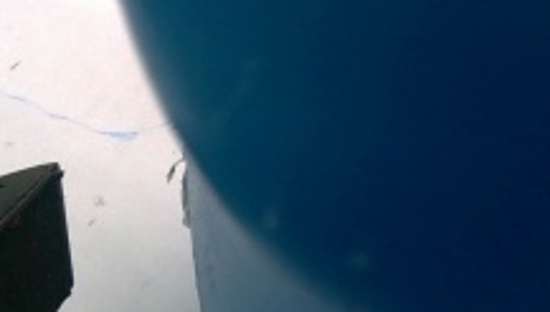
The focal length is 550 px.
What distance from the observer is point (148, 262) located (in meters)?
0.175

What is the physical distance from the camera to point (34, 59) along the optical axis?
225mm

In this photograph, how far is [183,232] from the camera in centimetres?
18.2

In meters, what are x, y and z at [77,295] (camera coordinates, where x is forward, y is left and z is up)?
(0.168, 0.060, -0.042)

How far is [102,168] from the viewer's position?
195 mm

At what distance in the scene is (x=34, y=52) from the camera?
0.746 ft

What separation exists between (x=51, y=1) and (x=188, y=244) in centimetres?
14.0

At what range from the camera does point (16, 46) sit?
229 millimetres

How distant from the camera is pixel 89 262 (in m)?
0.174

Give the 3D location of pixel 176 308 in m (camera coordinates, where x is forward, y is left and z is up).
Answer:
(0.167, 0.030, -0.046)

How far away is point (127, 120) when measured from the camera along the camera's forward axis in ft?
0.684

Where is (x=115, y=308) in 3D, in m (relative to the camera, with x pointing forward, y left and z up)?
(0.166, 0.048, -0.046)

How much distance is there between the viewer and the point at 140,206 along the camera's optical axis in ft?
0.614

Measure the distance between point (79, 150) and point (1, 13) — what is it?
0.088 meters
